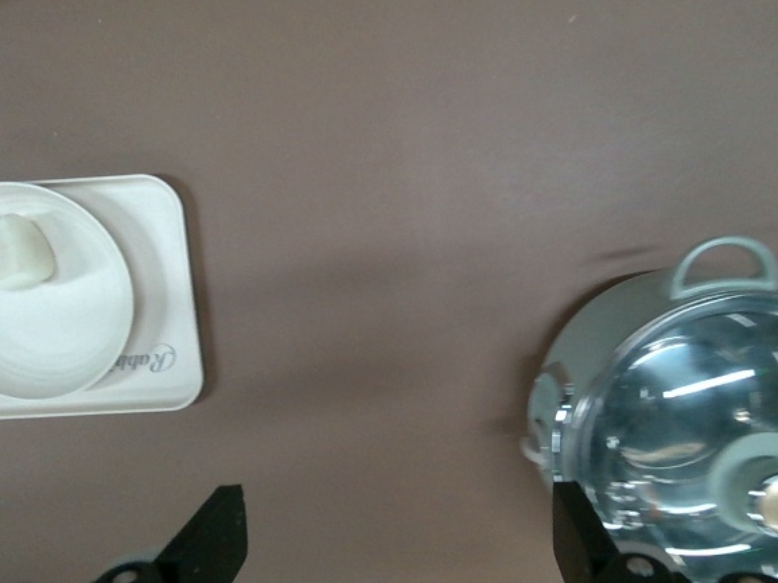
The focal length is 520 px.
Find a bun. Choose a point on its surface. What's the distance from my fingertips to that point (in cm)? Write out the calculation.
Where the fingertips would meet: at (399, 492), depth ≈ 16.4 cm
Bun: at (23, 253), depth ≈ 45.9 cm
Ahead = object depth - fingertip depth = 45.9 - 16.4 = 29.5 cm
Right of the fingertips ≈ -35.4 cm
Down from the fingertips ≈ -10.3 cm
Straight-line distance = sqrt(ahead^2 + right^2 + down^2) = sqrt(29.5^2 + (-35.4)^2 + (-10.3)^2) = 47.2 cm
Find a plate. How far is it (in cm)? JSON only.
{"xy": [81, 335], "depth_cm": 49.1}
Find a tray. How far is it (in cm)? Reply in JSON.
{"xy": [166, 302], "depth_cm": 48.5}
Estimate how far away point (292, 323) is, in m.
0.49
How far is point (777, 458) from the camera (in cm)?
32.1
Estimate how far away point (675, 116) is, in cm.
45.3
